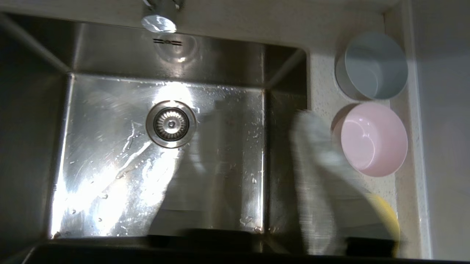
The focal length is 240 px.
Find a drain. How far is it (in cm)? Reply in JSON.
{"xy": [170, 124], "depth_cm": 58.5}
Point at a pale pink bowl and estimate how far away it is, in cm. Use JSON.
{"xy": [374, 138], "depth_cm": 42.2}
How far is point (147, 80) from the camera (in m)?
0.586
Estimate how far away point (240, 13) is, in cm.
42.9
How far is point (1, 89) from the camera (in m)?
0.386
